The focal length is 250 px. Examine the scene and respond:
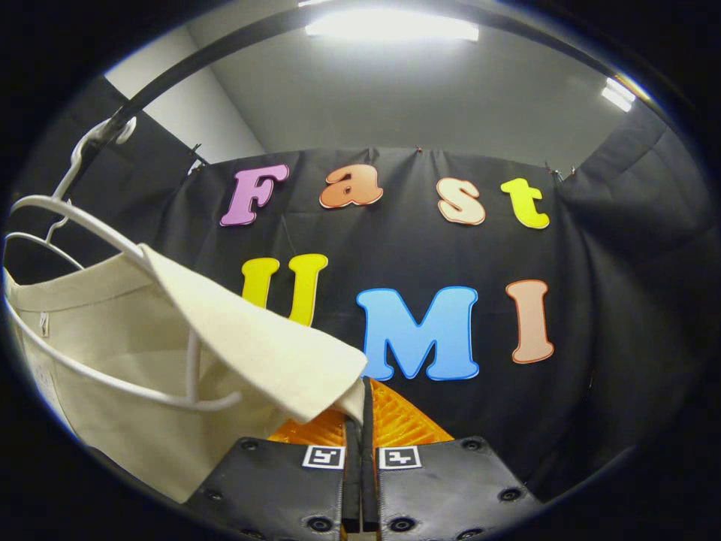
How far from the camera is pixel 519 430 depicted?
47.2cm

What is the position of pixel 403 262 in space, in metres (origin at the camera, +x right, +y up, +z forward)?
(0.127, 0.026, 0.699)

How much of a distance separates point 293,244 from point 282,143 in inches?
80.50

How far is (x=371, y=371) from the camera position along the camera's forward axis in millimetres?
582

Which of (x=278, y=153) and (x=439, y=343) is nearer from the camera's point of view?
(x=439, y=343)

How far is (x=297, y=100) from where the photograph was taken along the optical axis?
1.58 metres

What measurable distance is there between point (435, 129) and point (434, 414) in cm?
226.6

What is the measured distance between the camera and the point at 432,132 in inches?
69.12

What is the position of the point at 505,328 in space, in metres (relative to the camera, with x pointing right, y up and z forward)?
(0.424, -0.191, 0.597)

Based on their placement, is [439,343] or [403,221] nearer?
[439,343]

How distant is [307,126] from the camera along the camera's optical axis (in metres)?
1.87

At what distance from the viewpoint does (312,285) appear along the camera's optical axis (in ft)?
2.27

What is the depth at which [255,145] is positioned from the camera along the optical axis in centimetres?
202.2

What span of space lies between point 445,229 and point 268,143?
2321 millimetres

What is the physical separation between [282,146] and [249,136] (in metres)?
0.39

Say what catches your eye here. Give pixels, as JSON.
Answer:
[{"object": "ceiling light", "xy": [393, 26]}]

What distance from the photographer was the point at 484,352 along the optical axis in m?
0.58

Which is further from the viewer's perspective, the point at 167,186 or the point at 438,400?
the point at 167,186
